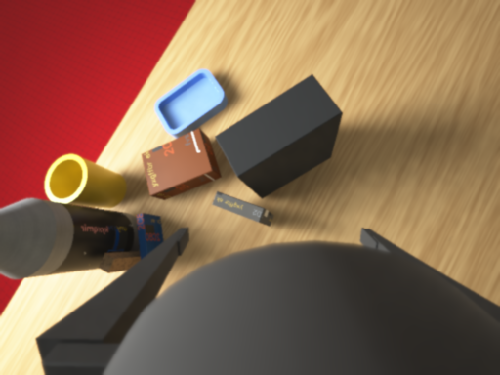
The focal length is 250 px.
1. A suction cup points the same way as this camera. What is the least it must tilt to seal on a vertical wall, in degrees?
72
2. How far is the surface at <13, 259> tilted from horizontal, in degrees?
58
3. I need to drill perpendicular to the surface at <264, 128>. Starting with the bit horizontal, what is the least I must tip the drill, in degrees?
90
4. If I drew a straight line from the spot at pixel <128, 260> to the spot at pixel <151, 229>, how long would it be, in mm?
38
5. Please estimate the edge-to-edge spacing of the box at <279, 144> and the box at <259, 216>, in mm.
12
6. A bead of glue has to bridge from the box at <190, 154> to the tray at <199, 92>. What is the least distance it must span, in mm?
15
